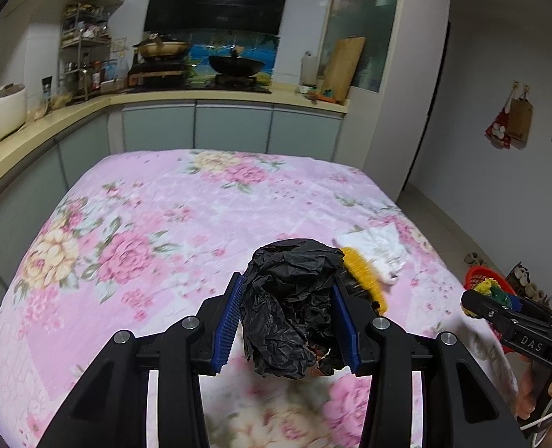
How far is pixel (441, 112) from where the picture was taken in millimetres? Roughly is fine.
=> about 1685 millimeters
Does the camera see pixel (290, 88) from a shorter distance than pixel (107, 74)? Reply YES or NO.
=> NO
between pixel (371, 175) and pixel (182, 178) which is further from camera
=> pixel (371, 175)
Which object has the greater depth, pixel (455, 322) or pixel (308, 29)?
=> pixel (308, 29)
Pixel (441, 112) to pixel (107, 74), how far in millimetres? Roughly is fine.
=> about 2743 millimeters
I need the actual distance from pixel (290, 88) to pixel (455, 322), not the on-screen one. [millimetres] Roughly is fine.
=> about 1580 millimeters
